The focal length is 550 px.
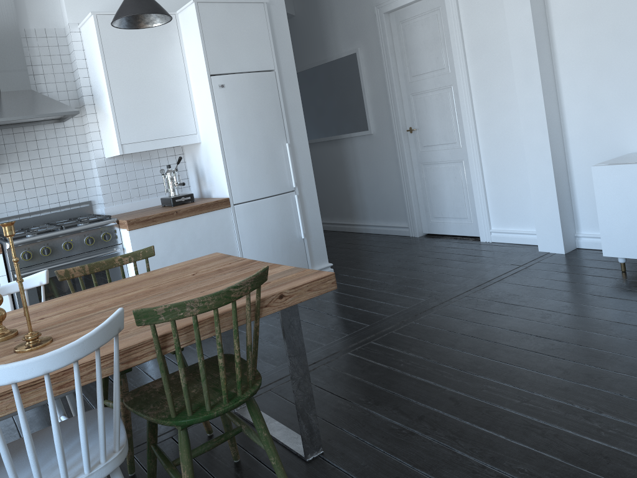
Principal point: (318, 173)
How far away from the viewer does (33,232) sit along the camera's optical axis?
3.59 m

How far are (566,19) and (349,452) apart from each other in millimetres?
3494

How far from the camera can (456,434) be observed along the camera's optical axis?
212 centimetres

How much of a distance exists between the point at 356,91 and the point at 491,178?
6.35 feet

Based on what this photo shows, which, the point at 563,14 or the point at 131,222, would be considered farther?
the point at 563,14

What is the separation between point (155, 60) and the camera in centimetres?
420

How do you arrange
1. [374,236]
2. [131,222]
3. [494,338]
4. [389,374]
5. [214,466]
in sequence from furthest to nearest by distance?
1. [374,236]
2. [131,222]
3. [494,338]
4. [389,374]
5. [214,466]

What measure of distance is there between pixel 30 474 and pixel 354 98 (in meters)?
5.13

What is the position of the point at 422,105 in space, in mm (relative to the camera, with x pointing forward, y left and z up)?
(5511, -1048, 686)

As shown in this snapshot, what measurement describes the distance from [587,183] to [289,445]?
3158 mm

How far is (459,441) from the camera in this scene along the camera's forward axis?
208 cm

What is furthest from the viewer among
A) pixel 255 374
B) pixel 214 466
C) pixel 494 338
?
pixel 494 338

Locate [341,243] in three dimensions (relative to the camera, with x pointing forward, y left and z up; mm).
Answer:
(6117, -254, -781)

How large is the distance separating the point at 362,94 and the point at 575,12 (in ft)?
8.14

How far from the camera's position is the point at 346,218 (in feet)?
22.2

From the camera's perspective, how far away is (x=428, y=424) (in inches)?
87.8

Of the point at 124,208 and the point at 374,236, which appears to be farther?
the point at 374,236

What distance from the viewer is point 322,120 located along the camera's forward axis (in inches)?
266

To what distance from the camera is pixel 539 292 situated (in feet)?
11.6

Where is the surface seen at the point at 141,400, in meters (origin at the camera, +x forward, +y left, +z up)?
(1.86, 0.60, -0.77)

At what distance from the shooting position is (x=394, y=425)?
226 cm

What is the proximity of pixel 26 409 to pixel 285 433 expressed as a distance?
1011 millimetres

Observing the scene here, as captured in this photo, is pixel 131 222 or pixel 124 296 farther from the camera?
pixel 131 222
